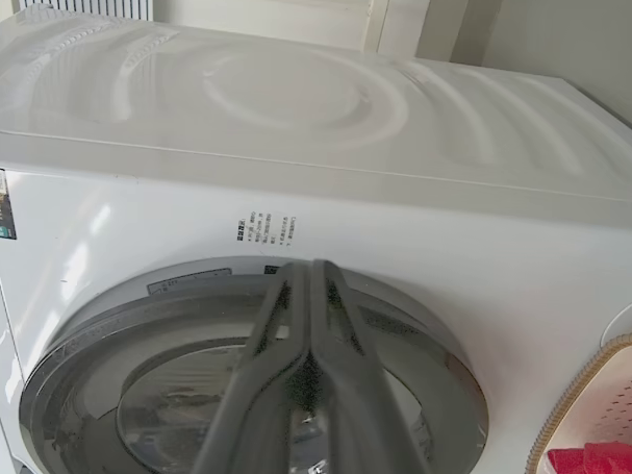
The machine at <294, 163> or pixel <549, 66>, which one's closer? machine at <294, 163>
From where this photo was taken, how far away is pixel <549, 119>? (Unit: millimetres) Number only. 620
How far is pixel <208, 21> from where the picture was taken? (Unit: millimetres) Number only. 1163
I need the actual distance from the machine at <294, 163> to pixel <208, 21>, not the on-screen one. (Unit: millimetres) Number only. 877
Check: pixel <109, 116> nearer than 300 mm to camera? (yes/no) No
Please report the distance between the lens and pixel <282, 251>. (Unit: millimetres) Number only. 434
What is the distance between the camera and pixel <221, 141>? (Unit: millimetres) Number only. 457
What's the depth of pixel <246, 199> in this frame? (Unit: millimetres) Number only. 406
